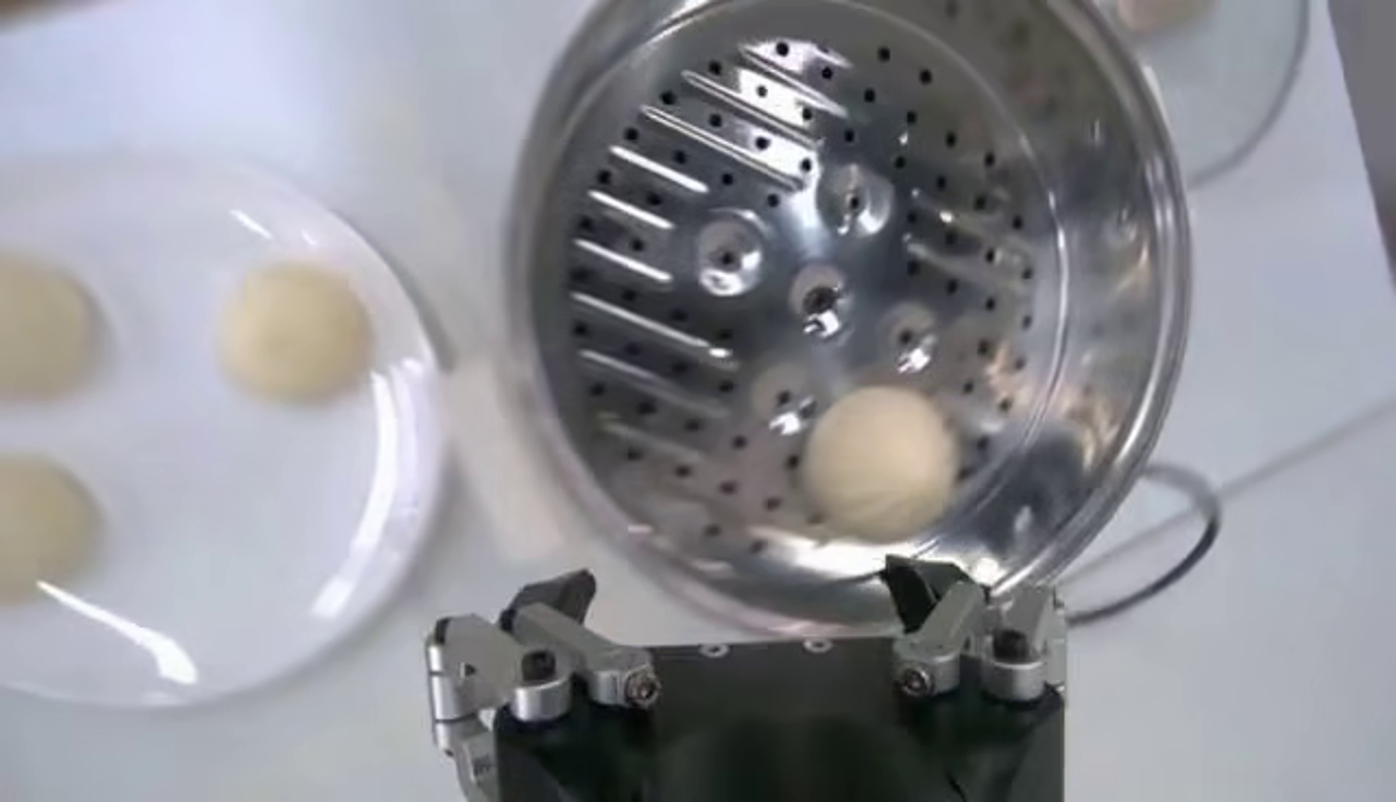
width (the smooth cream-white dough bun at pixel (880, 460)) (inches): 2.8
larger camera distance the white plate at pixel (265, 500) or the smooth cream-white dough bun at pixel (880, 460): white plate
